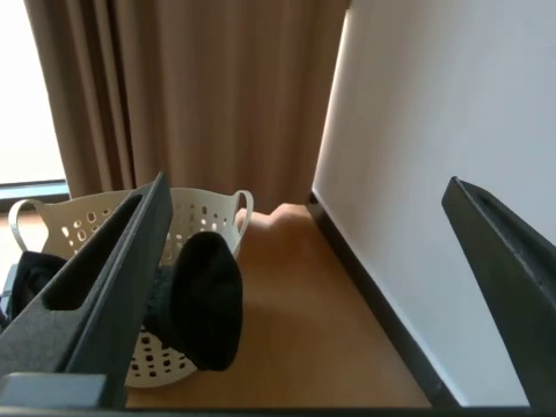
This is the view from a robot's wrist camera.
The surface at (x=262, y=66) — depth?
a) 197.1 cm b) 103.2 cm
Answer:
b
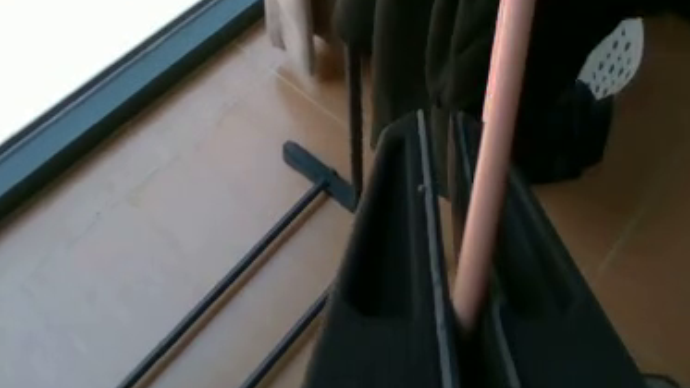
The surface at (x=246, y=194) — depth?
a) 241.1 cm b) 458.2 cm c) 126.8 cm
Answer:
c
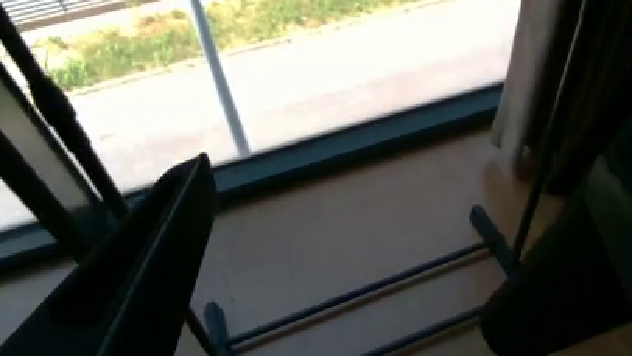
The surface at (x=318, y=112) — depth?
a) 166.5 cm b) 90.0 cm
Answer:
a
